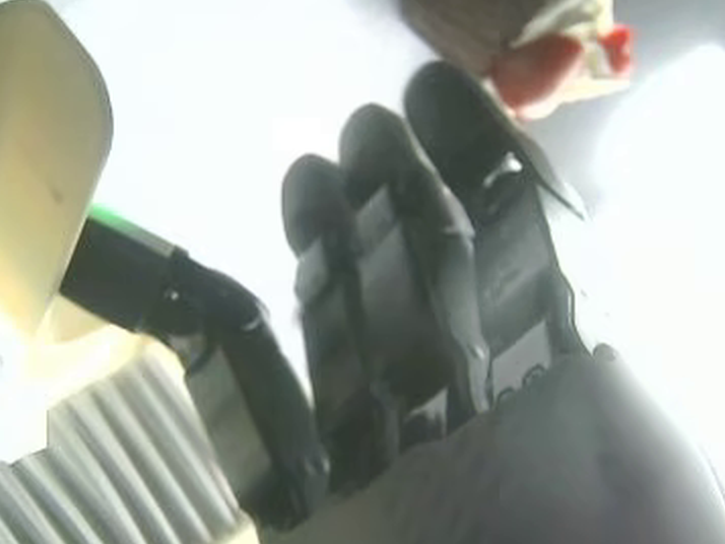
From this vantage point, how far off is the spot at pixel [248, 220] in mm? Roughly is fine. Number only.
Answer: 272
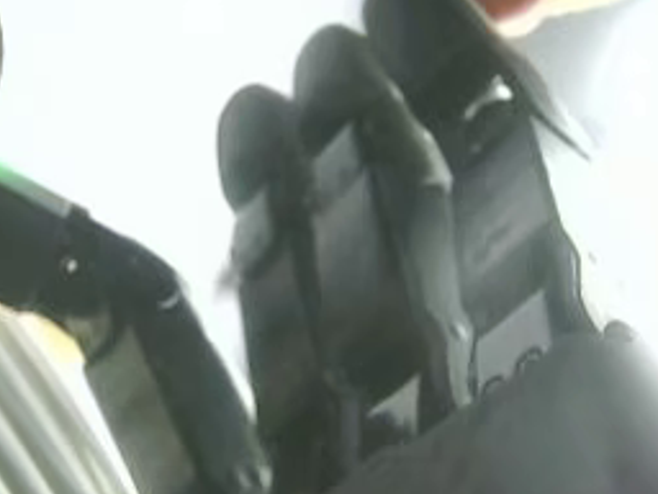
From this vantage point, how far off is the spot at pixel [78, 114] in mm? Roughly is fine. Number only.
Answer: 226
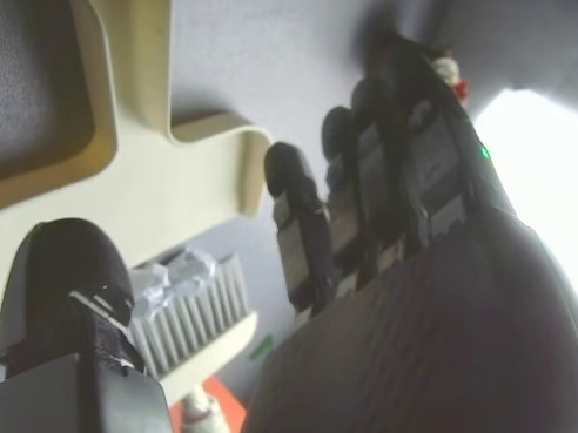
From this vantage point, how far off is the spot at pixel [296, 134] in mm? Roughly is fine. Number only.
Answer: 299
